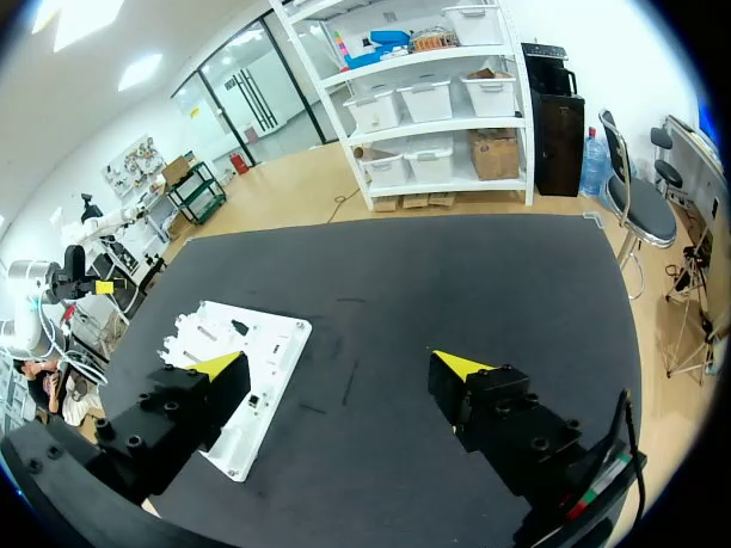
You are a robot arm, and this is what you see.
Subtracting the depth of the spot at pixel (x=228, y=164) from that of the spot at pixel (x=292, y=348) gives -304.2 cm.
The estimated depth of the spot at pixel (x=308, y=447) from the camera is 23.7 cm.
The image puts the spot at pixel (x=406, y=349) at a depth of 28.8 cm.
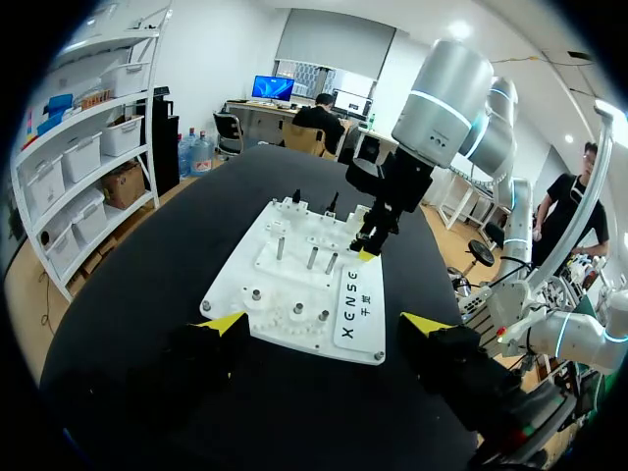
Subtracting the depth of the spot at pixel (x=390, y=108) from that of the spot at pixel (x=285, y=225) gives -214.2 cm.
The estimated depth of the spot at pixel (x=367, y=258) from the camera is 35.9 cm.
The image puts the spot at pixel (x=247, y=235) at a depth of 34.6 cm.
